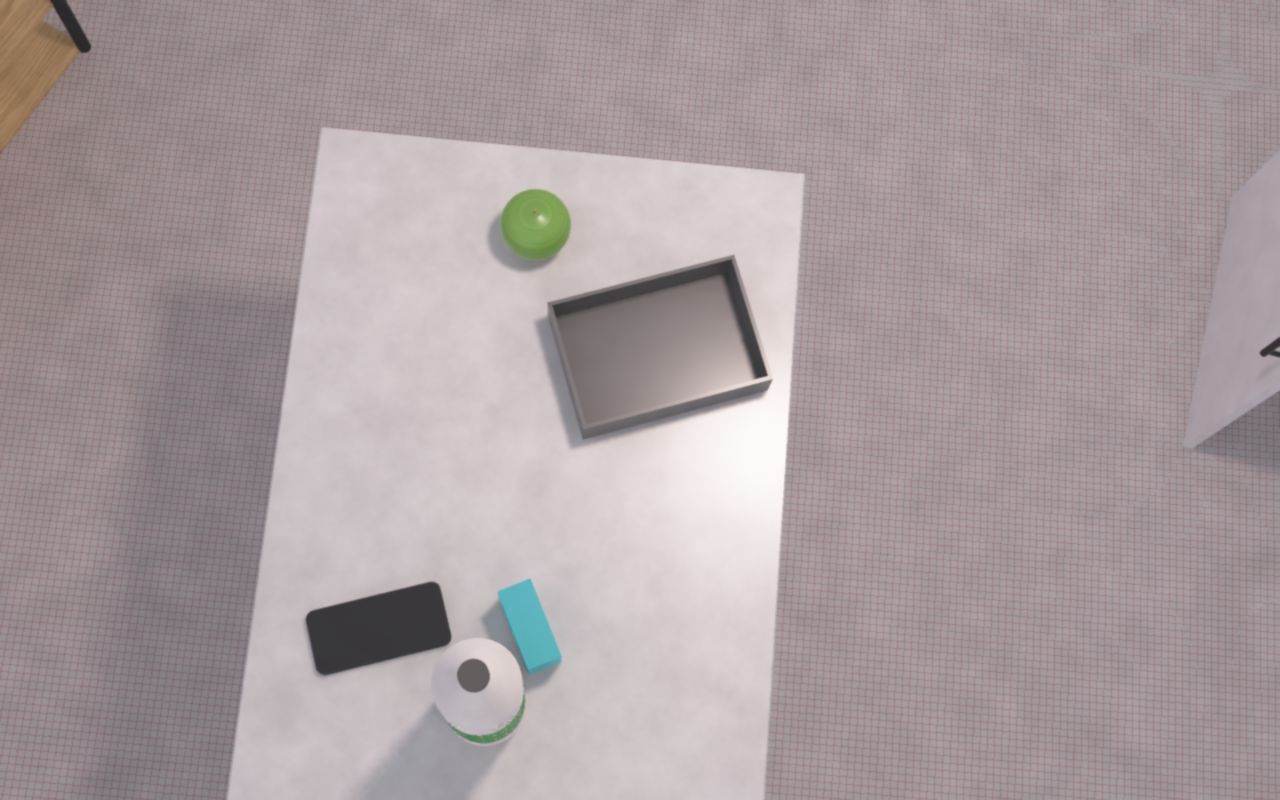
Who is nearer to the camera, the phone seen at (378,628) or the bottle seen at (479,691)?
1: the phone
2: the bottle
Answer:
2
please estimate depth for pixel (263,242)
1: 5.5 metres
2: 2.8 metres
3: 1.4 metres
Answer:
2
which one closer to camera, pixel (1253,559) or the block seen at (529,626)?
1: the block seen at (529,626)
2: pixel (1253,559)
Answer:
1
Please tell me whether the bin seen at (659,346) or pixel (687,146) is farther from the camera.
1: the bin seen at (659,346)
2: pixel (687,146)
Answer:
2
